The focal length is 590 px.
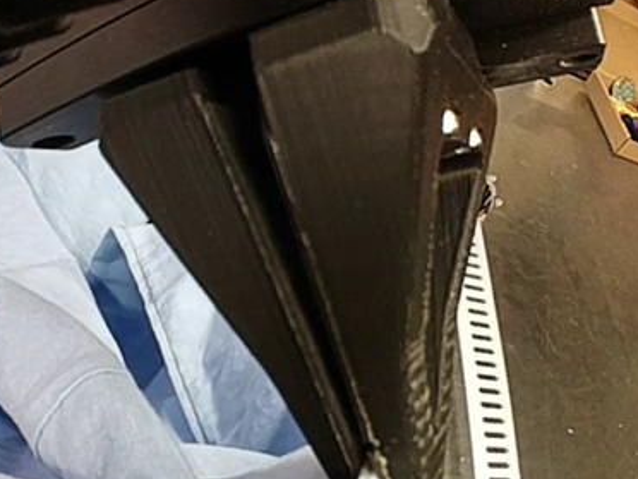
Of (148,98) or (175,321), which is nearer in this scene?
(148,98)

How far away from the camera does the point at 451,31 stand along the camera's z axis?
0.073 meters

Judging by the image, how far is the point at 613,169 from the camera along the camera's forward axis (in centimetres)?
64.4

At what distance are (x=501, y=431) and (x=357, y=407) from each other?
1.111 feet

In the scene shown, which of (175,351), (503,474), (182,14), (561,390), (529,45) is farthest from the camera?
(561,390)

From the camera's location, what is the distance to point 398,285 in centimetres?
7.2

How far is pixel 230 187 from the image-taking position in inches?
2.86

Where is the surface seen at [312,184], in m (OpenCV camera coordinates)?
(-0.001, -0.006, 0.069)

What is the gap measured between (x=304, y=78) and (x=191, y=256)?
30mm

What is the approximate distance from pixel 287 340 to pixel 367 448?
2.2cm

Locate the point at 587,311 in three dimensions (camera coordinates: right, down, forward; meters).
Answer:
(0.237, 0.061, 0.480)

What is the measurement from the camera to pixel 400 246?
0.231 ft

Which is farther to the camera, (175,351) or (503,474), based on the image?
(503,474)

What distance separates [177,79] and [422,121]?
30 mm

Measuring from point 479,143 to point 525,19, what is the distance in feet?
0.078

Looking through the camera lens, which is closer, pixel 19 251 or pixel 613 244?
pixel 19 251

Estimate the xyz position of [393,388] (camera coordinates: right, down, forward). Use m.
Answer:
(0.010, 0.020, 0.079)

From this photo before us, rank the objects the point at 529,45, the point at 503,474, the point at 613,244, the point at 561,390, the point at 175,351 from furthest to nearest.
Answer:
1. the point at 613,244
2. the point at 561,390
3. the point at 503,474
4. the point at 175,351
5. the point at 529,45

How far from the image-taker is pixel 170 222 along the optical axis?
0.077 m

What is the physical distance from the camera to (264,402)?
0.300 m

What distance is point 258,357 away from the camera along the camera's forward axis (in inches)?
3.23

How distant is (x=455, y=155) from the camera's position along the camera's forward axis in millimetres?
104
